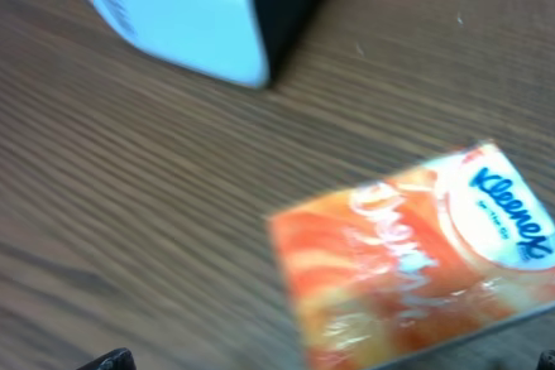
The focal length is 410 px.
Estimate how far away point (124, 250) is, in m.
0.160
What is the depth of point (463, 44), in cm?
16.6
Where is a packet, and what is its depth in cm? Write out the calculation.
Position in the image: (425, 255)
Edge pixels: (291, 301), (548, 214)
Apparent size = √((548 - 291)² + (301 - 214)²) = 271 px
Real size ≈ 7.1 cm
Distance = focal length · real size / apparent size = 410 · 7.1 / 271 = 10.7 cm
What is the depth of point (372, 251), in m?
0.112
